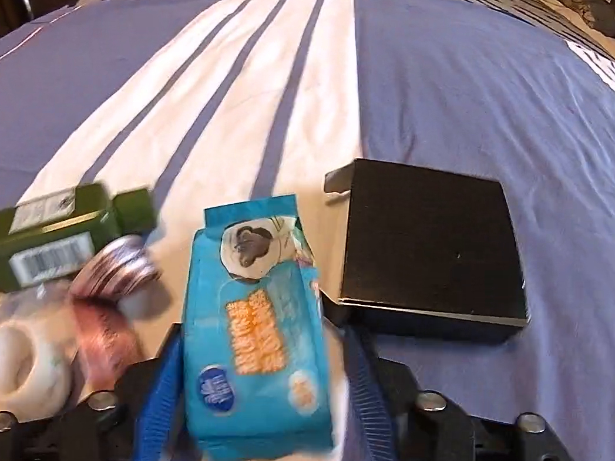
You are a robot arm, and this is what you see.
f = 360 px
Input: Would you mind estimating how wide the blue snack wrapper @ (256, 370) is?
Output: 4.2 centimetres.
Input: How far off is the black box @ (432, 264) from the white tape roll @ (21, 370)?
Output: 15.1 centimetres.
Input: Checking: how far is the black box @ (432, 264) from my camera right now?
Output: 11.7 centimetres.
